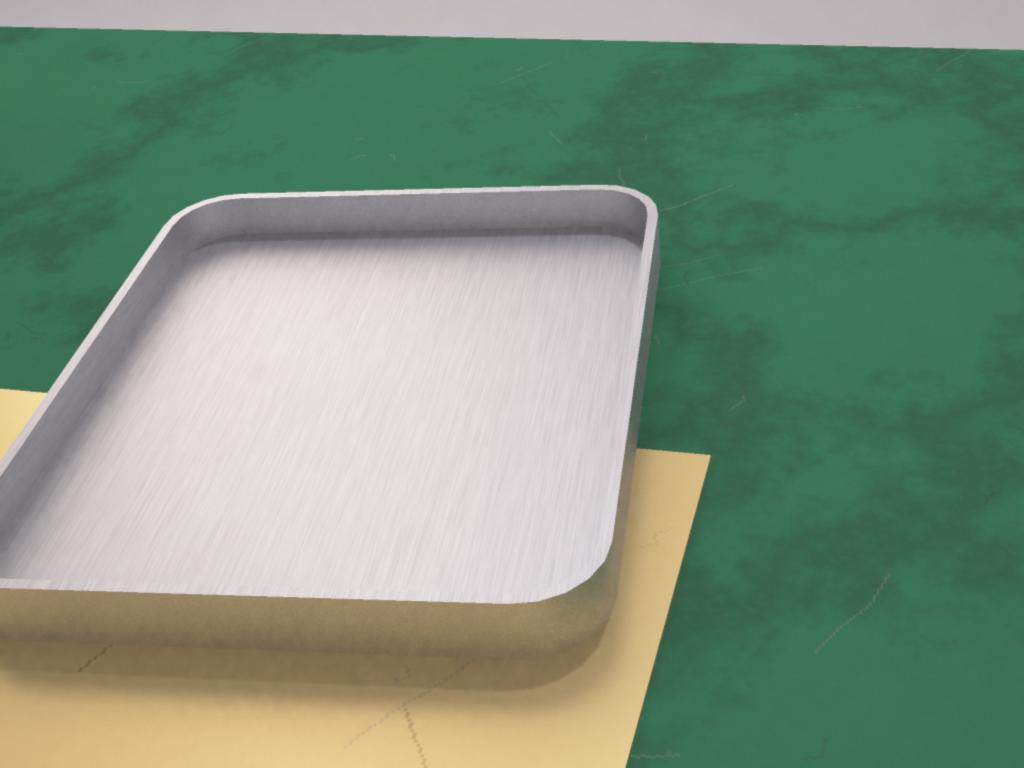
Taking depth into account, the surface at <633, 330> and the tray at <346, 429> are 6 cm apart.
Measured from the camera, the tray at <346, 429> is 30 cm away.
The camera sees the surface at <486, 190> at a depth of 36 cm.
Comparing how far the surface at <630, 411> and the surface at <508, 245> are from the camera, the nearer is the surface at <630, 411>.
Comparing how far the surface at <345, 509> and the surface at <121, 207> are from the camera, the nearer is the surface at <345, 509>.
